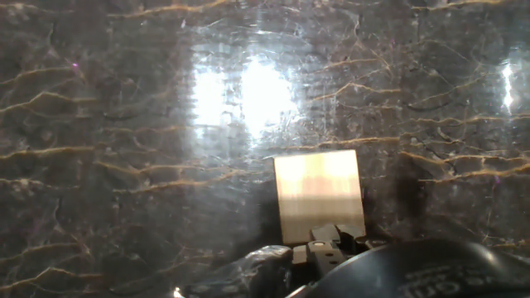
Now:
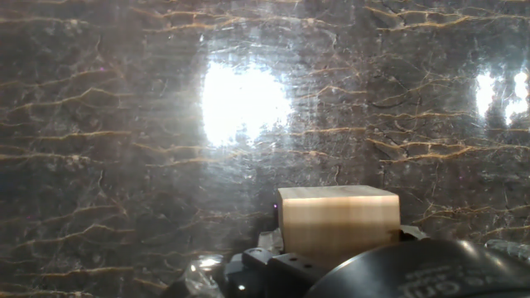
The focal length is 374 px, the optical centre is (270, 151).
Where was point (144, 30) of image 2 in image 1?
[109, 15]
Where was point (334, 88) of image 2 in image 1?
[357, 87]
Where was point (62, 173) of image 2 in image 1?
[8, 202]
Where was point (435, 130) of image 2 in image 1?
[490, 139]
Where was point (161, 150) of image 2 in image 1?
[132, 170]
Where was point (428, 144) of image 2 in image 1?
[481, 157]
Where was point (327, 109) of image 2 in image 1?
[348, 114]
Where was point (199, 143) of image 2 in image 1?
[183, 161]
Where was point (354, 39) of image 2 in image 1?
[382, 21]
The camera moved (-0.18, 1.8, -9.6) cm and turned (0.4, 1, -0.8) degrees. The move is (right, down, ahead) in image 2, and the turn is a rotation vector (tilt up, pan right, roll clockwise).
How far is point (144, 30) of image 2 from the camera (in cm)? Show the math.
Same point in image 1: (109, 15)
Lens distortion: small
Without the rotation = (109, 15) rotated by (-0.4, -1, 0.8) degrees = (104, 15)
Parallax in x = 104 - 144 = -40 px
Pixels from centre = 104 - 270 = -166 px
Depth = (focal length · move right - pixels from centre · move ahead) / parallax = (374 · (-0.18) - (-166) · (-9.6)) / (-40) = (-67.32 - 1593.6) / (-40) = -1660.92 / (-40) = 41.5 cm
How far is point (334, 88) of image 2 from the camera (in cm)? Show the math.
Same point in image 1: (357, 87)
Lens distortion: small
Without the rotation = (357, 87) rotated by (-0.4, -1, 0.8) degrees = (351, 91)
Parallax in x = 351 - 334 = 17 px
Pixels from centre = 351 - 270 = 81 px
Depth = (focal length · move right - pixels from centre · move ahead) / parallax = (374 · (-0.18) - 81 · (-9.6)) / 17 = (-67.32 - (-777.6)) / 17 = 710.28 / 17 = 41.8 cm
